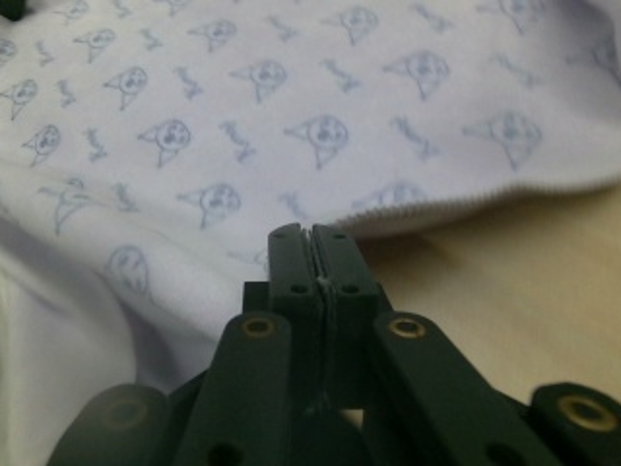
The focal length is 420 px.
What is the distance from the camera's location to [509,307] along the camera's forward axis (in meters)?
0.164

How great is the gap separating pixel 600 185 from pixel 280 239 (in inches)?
5.40

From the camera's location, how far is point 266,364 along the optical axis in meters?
0.062

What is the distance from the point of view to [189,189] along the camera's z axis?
182 mm

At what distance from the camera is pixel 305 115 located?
0.194 m

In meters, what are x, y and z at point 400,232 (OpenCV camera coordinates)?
(0.036, 0.000, 0.175)

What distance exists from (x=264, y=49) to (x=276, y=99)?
35 mm

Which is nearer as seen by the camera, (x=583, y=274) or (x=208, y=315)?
(x=208, y=315)

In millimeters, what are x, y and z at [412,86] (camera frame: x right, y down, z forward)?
(45, -65, 193)

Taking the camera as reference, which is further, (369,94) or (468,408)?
(369,94)

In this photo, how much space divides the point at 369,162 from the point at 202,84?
9.7cm

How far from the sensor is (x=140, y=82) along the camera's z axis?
21.9 centimetres

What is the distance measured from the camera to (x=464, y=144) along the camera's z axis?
0.179 meters

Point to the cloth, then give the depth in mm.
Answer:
[247, 117], 197 mm

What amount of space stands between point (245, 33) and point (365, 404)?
205 millimetres

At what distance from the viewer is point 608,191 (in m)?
0.177

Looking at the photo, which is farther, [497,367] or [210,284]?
[497,367]

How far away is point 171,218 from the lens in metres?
0.175
